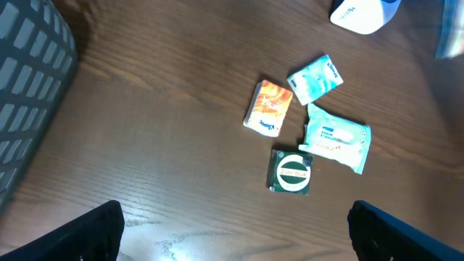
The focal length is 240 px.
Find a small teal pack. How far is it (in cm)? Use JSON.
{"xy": [316, 79], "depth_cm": 36.8}
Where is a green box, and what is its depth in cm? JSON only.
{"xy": [288, 172], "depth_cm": 35.9}
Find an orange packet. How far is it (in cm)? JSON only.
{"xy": [271, 101], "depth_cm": 35.1}
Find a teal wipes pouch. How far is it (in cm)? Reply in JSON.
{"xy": [337, 138], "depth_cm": 36.9}
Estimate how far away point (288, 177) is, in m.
0.36
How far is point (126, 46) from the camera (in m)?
0.34
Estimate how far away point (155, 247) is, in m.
0.34
